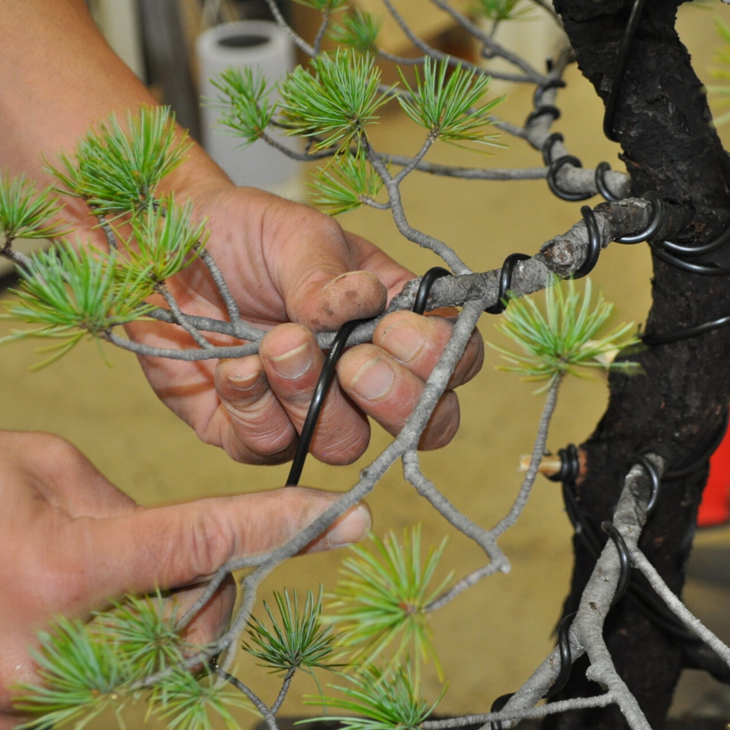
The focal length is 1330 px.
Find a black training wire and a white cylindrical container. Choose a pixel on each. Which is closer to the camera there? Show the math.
Black training wire: at (320, 400), depth ≈ 39.5 cm
White cylindrical container: at (273, 68), depth ≈ 147.9 cm
Compare the depths: 39.5 < 147.9
Answer: black training wire
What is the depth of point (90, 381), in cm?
136.6
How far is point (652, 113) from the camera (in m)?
0.425
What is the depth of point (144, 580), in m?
0.373
